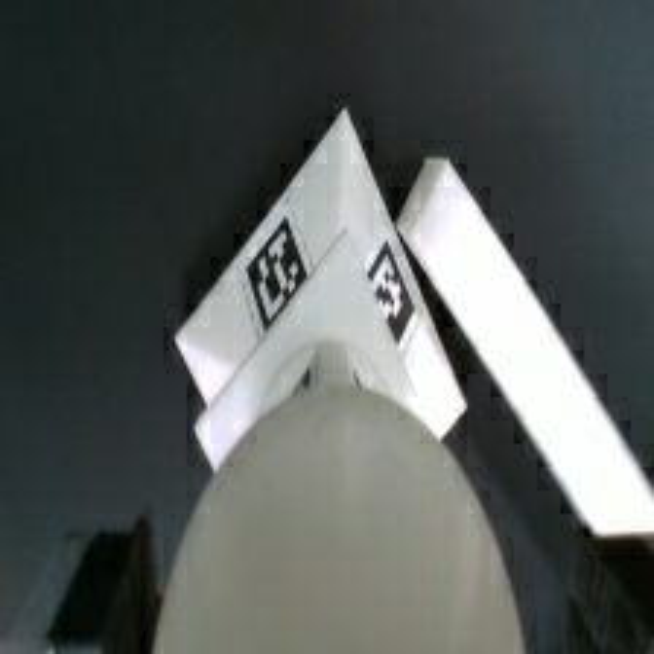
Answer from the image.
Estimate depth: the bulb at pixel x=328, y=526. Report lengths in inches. Approx. 3 inches
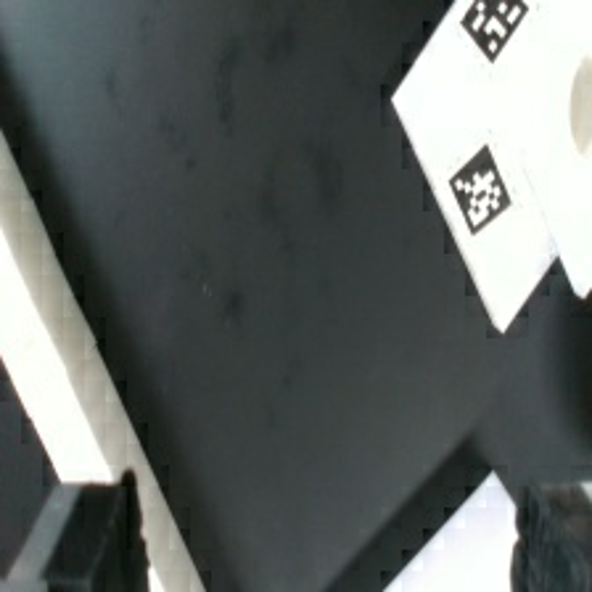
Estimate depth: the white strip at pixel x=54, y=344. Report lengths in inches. Approx. 7 inches
